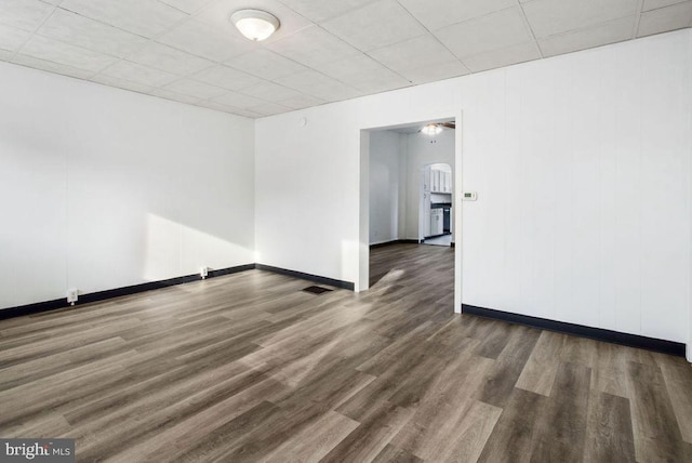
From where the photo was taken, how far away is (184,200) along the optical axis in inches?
214

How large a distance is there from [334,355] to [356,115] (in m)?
3.41

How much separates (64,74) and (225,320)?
11.6 feet

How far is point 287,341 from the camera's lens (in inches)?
129

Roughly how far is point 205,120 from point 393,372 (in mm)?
4968

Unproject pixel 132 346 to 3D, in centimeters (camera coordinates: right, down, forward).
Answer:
(-197, 106, 314)

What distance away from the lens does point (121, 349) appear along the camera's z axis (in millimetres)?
3070

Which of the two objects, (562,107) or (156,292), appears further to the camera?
(156,292)

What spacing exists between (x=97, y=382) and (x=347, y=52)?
3.55 meters

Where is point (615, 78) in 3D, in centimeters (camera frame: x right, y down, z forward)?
(250, -142, 315)

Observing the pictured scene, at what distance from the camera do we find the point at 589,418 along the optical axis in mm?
2125

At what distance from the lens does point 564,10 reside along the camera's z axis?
259cm

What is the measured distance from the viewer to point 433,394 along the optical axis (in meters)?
2.38

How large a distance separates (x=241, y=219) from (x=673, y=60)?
596cm

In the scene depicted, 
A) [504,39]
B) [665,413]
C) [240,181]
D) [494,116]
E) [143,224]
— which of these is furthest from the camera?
[240,181]

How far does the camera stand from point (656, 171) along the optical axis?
3023mm

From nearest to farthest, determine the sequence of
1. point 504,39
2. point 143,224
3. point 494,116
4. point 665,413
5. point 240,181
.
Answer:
point 665,413 < point 504,39 < point 494,116 < point 143,224 < point 240,181

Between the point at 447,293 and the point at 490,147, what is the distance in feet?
7.04

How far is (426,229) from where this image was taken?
11016mm

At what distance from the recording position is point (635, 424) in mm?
2068

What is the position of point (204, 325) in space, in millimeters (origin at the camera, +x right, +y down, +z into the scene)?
(-1536, 1018, 3699)

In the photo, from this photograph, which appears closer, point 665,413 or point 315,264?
point 665,413

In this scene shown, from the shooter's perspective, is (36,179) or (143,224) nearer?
(36,179)
